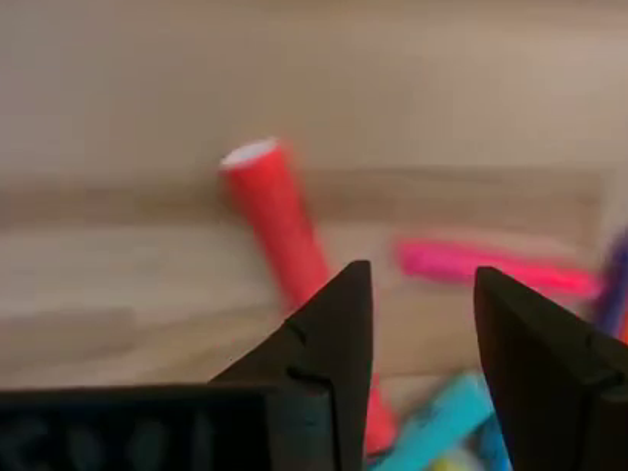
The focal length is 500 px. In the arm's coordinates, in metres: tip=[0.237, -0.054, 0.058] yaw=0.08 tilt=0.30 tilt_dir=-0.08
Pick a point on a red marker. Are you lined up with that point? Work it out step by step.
Red marker: at (278, 226)
Spot straight below the gripper: (363, 192)
Gap right in the image ≈ -0.028 m
Gap up in the image ≈ -0.006 m
Image right, in the arm's axes = (cos(yaw), sin(yaw)) = (cos(0.08), sin(0.08)) = (0.997, 0.080)
Image up, in the arm's axes = (-sin(yaw), cos(yaw)) = (-0.080, 0.997)
Move = gap right * image right + gap up * image up = -0.028 * (0.997, 0.080) + (-0.006) * (-0.080, 0.997) = (-0.027, -0.008) m
Goal = tip + move = (0.237, -0.054) + (-0.027, -0.008) = (0.210, -0.062) m
Distance to move = sqrt((-0.027)^2 + (-0.008)^2) = 0.028 m
Lined up (within 0.02 m)? 0.028 >= 0.02, so no
